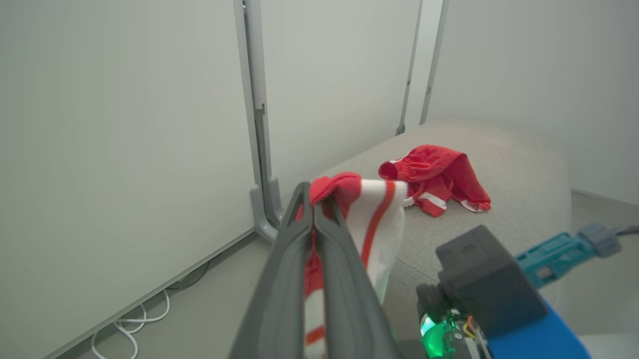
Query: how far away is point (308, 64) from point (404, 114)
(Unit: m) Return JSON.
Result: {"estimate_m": 0.973}
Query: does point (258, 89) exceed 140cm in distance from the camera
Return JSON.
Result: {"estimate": false}
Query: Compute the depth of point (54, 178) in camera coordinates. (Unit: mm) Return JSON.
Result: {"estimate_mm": 426}
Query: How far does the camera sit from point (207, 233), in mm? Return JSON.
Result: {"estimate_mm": 729}
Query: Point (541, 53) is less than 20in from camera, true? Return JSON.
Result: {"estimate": false}
